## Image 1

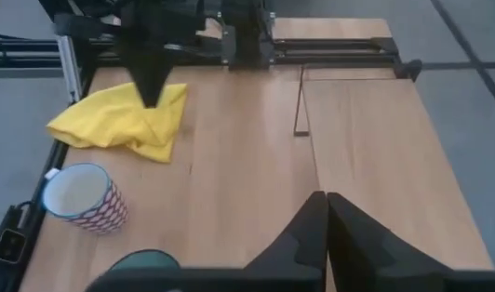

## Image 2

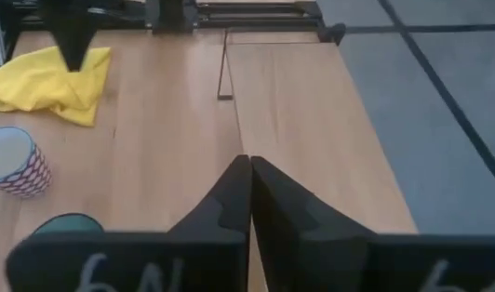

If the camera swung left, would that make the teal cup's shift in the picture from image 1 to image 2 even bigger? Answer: No
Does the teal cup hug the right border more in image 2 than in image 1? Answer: No
